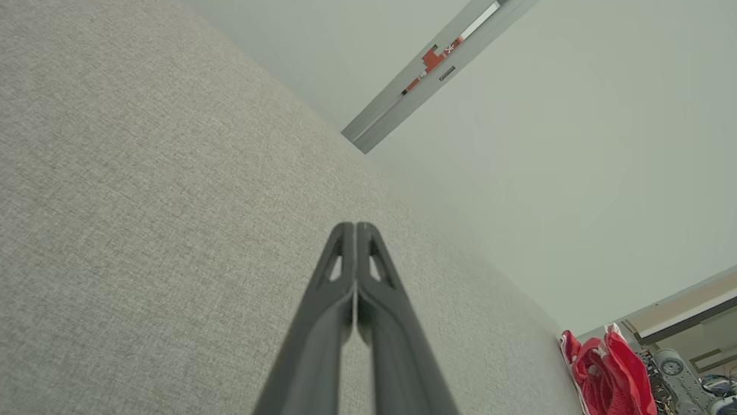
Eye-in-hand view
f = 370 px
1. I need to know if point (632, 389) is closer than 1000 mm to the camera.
yes
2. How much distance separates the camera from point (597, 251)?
around 984 mm
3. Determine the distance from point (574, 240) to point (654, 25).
around 504 mm
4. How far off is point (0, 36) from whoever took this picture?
around 190 mm
